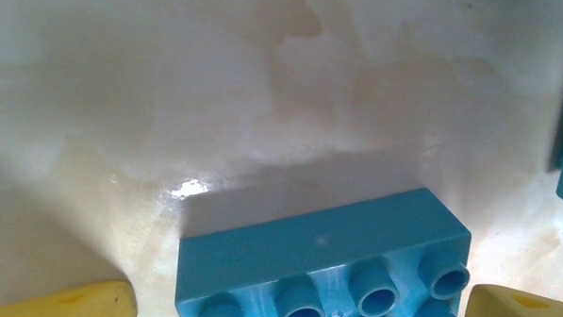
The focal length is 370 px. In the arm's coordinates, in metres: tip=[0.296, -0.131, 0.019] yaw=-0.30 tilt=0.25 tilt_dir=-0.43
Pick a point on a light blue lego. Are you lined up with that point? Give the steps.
Light blue lego: pixel (321, 289)
Spot straight below the gripper: (298, 299)
Offset right in the image ≈ 0.002 m
Offset up in the image ≈ 0.014 m
Image right, in the arm's axes = (cos(yaw), sin(yaw)) = (cos(-0.30), sin(-0.30)) = (0.955, -0.296)
Image up, in the arm's axes = (-sin(yaw), cos(yaw)) = (0.296, 0.955)
Move = offset right × image right + offset up × image up = 0.002 × (0.955, -0.296) + 0.014 × (0.296, 0.955) = (0.006, 0.013) m
Target = tip + move = (0.296, -0.131) + (0.006, 0.013) = (0.302, -0.118) m
Length of the move = √(0.006² + 0.013²) = 0.014 m
Lined up (within 0.02 m)? 0.014 < 0.02, so yes
